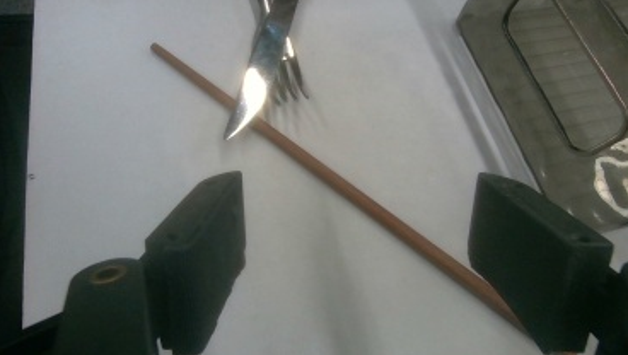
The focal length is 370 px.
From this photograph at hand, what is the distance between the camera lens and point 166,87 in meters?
0.191

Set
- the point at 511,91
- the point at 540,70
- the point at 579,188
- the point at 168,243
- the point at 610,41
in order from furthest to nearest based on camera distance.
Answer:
the point at 540,70
the point at 511,91
the point at 579,188
the point at 610,41
the point at 168,243

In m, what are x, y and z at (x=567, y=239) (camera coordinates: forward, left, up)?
(0.066, -0.046, -0.011)

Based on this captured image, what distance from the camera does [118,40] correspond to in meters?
0.199

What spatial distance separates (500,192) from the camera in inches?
3.35

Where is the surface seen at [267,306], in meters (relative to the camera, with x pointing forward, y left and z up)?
(0.159, 0.020, -0.055)

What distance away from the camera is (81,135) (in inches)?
6.96

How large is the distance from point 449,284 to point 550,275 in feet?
0.353

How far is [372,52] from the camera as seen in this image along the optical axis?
0.216 meters

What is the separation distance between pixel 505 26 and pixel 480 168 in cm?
7.5

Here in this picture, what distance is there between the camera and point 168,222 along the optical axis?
76mm

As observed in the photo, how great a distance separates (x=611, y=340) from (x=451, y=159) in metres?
0.141

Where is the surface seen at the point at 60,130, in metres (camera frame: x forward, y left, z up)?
(0.177, 0.119, 0.022)

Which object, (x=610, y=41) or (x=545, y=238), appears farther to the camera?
(x=610, y=41)

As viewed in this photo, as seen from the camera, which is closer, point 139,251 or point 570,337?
point 570,337

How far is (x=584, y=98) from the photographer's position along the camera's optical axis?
0.216 metres

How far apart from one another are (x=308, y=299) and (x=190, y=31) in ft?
0.512

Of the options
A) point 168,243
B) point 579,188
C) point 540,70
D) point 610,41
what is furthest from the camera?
point 540,70

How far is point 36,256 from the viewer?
155 mm

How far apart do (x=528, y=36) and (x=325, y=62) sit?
5.31 inches

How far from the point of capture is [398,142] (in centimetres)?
19.6

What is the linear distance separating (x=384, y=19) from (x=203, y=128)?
0.130 meters

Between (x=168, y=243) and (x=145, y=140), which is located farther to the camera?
(x=145, y=140)
